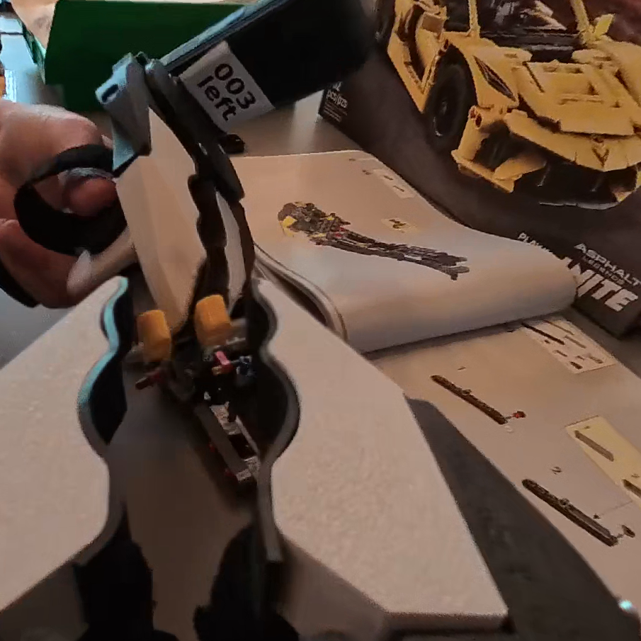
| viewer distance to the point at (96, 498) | 7.1 cm |
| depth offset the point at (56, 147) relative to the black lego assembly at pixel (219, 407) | -6.5 cm |
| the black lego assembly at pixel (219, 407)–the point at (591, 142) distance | 31.5 cm |
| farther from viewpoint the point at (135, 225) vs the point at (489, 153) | the point at (489, 153) |
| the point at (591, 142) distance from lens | 43.8 cm |
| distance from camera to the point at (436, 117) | 53.2 cm |
